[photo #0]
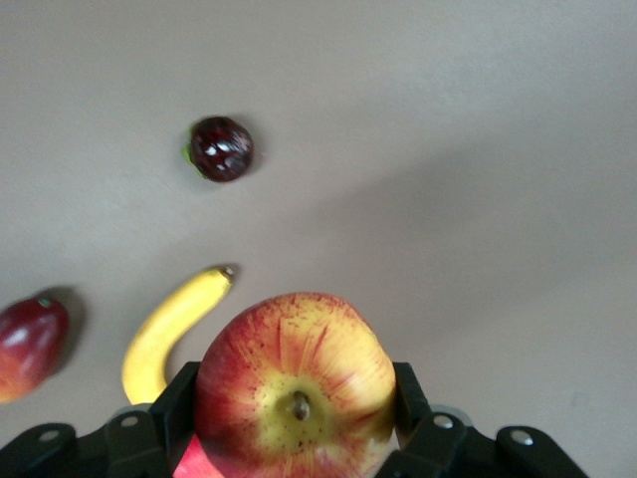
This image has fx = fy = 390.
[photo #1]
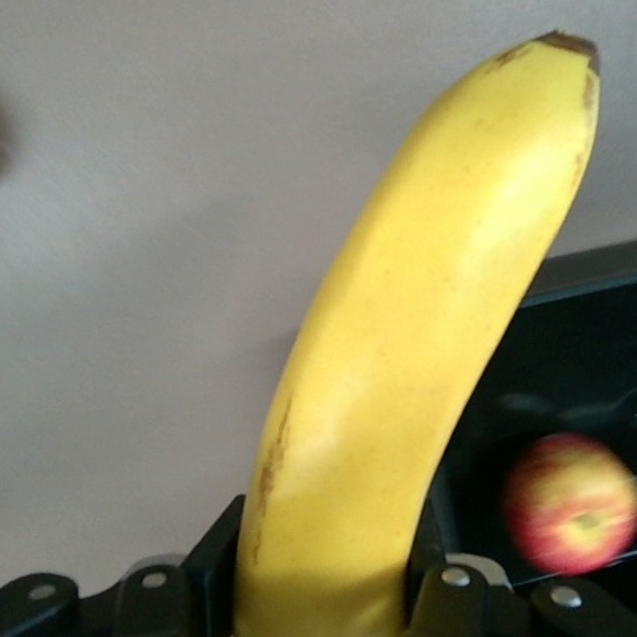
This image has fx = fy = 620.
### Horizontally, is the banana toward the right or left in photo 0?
Left

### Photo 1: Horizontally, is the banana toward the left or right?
Right

